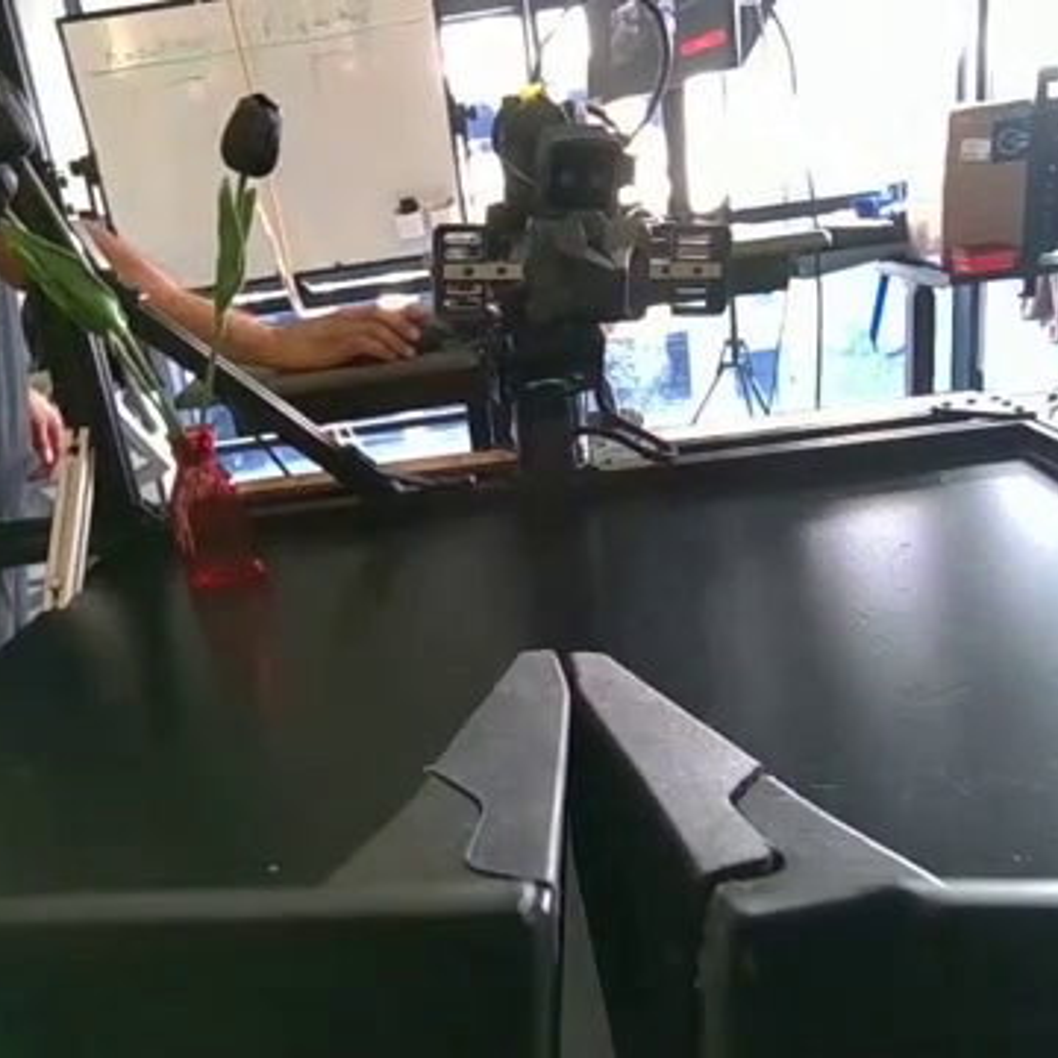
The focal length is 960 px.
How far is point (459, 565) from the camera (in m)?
0.668
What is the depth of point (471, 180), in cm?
334.6
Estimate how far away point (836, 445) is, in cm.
75.4
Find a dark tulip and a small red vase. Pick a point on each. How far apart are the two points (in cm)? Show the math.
Dark tulip: pixel (251, 133), depth: about 56.3 cm
Small red vase: pixel (213, 527), depth: about 68.0 cm
Gap in the image plane: about 23.9 cm
Depth gap = 68.0 - 56.3 = 11.7 cm
Distance = sqrt(gap in the image plane^2 + depth gap^2) = sqrt(23.9^2 + 11.7^2) = 26.6 cm
